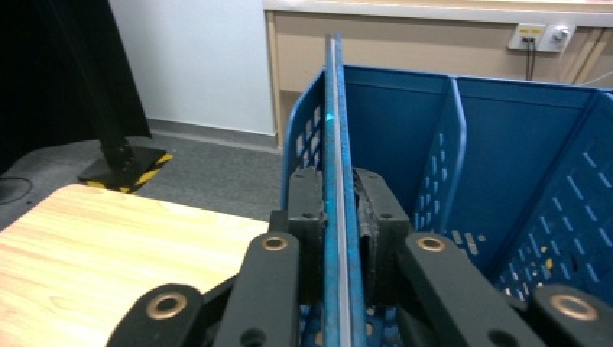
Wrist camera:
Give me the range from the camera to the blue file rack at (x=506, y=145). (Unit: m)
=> 0.216 m.
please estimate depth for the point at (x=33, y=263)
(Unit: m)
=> 0.415 m.
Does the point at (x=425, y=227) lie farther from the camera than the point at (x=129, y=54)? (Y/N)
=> N.
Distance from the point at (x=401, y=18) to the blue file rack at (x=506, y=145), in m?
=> 1.117 m.
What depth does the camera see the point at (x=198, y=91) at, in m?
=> 1.581 m.
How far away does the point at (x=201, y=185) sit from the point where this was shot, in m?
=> 1.440 m.
